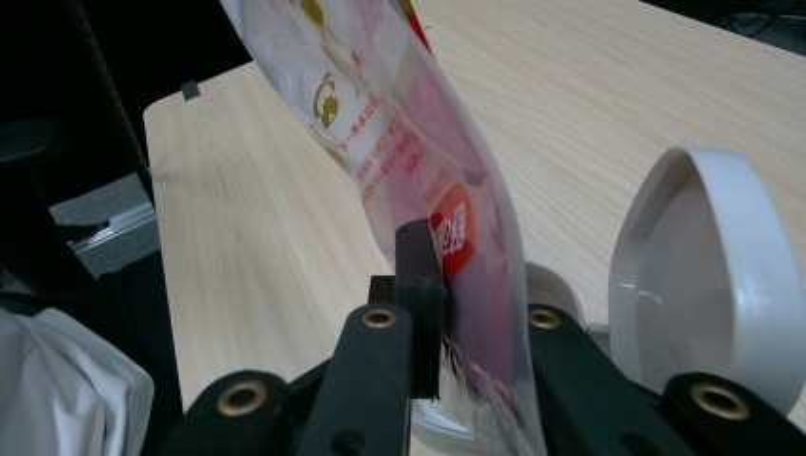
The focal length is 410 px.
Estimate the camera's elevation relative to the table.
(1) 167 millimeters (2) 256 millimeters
2
